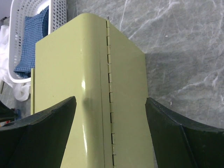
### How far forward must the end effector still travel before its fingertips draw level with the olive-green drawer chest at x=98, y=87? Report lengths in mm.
That'd be 18 millimetres.

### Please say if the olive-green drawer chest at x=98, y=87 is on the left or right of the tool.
For the olive-green drawer chest at x=98, y=87, it's left.

